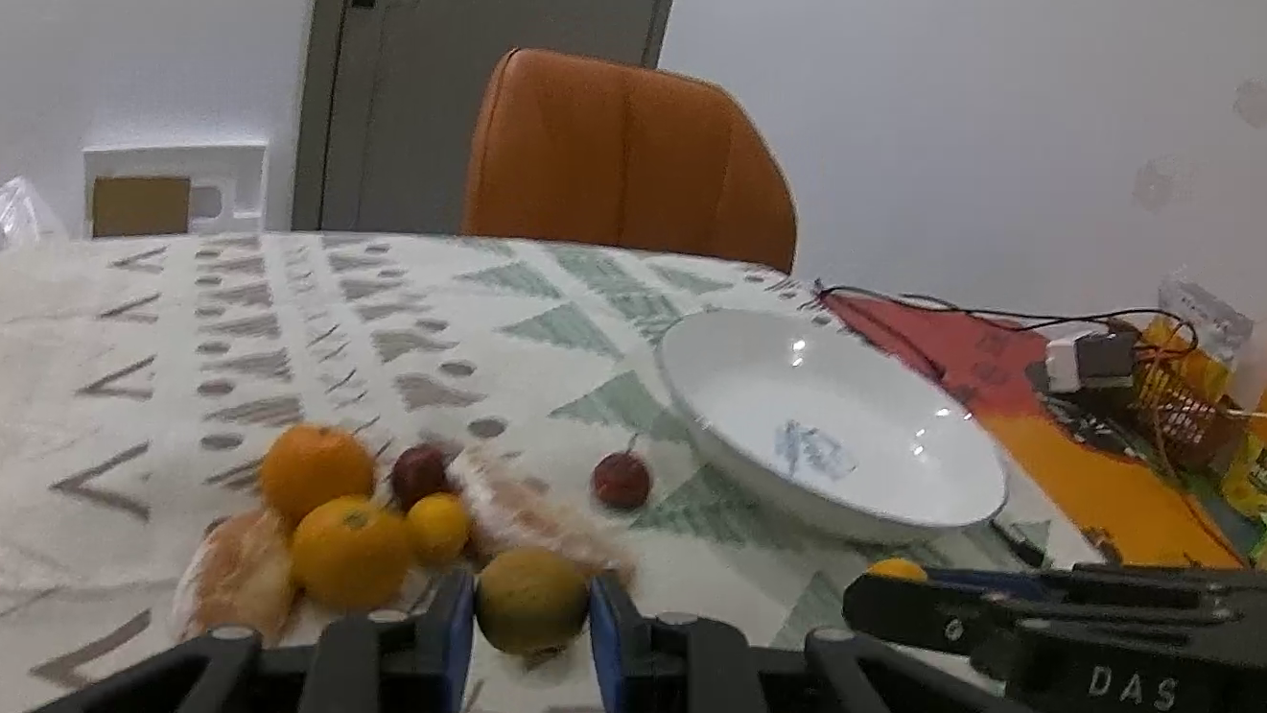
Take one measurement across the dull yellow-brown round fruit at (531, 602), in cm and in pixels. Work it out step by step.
Physical size ~ 2.2 cm
Endpoints: (531, 548), (531, 654)
Apparent size = 654 - 548 = 106 px
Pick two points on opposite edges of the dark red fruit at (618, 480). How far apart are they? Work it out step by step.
Physical size ~ 2.5 cm
Endpoints: (592, 480), (650, 480)
Apparent size = 650 - 592 = 58 px
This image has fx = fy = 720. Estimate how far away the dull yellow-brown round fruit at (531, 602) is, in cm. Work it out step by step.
Distance from the camera = focal length * physical size / apparent size = 720 * 2.2 / 106 = 14.9 cm
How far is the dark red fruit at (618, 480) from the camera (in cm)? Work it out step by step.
Distance from the camera = focal length * physical size / apparent size = 720 * 2.5 / 58 = 31.0 cm
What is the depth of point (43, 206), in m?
1.273
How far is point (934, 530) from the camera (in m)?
0.274
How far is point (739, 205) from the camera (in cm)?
88.7
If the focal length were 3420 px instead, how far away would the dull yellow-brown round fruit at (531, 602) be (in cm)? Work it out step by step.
Distance from the camera = focal length * physical size / apparent size = 3420 * 2.2 / 106 = 71.0 cm
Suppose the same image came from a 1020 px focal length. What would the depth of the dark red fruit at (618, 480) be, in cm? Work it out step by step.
Distance from the camera = focal length * physical size / apparent size = 1020 * 2.5 / 58 = 44.0 cm
